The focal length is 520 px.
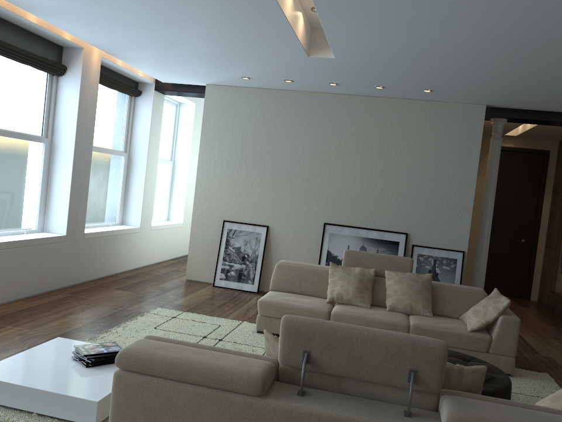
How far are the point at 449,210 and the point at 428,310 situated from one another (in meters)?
2.11

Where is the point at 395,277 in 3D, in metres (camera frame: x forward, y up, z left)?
(5.64, -0.72, -1.25)

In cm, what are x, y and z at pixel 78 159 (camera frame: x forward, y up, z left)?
(651, 65, 256)

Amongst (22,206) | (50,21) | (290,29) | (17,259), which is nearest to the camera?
(290,29)

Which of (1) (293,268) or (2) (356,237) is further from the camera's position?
(2) (356,237)

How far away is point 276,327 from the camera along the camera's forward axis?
5377 mm

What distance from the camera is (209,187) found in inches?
308

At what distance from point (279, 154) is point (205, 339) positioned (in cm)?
338

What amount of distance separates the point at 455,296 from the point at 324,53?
2.97 meters

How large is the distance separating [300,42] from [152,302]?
3.50m

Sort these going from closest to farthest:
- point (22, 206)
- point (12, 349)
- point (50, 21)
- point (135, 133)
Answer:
point (12, 349) < point (50, 21) < point (22, 206) < point (135, 133)

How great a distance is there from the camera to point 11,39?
18.2 ft

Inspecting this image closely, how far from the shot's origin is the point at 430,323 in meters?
5.18

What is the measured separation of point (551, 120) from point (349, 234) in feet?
10.4

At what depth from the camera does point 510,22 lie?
3.90 meters

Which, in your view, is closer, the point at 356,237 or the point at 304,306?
the point at 304,306

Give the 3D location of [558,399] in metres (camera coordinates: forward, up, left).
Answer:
(2.75, -1.00, -1.47)

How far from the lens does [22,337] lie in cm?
455

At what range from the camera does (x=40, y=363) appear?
3.53 meters

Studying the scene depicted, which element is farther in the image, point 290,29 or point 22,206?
point 22,206

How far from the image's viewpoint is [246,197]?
7.70m

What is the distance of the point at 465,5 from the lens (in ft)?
12.0

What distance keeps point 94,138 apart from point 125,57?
144 cm
